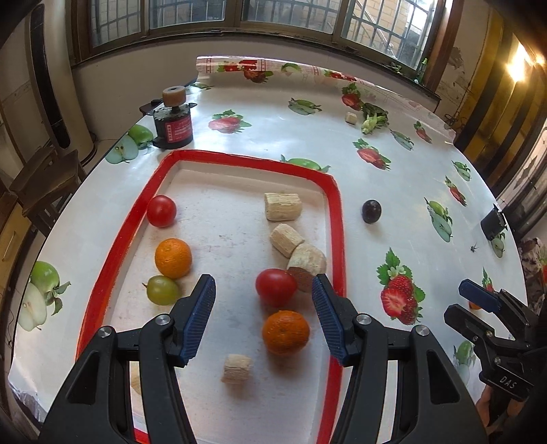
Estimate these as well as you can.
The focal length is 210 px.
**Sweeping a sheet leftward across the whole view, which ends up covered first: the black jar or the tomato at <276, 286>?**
the tomato

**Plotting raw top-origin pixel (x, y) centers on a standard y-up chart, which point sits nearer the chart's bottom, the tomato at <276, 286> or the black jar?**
the black jar

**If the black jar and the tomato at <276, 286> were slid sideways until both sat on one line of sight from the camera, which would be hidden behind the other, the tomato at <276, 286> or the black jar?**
the black jar

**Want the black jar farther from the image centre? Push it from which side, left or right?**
right

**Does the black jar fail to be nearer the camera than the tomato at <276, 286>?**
yes

